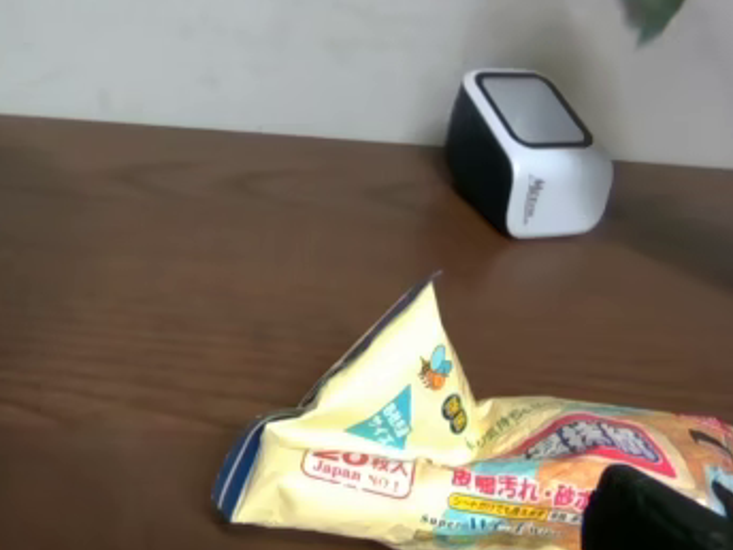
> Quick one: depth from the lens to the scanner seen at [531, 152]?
50.1 cm
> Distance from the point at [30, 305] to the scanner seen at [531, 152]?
34.4 cm
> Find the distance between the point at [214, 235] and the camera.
44.8 cm
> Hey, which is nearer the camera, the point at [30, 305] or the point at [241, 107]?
the point at [30, 305]
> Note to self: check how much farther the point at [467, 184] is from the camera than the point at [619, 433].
27.8 cm
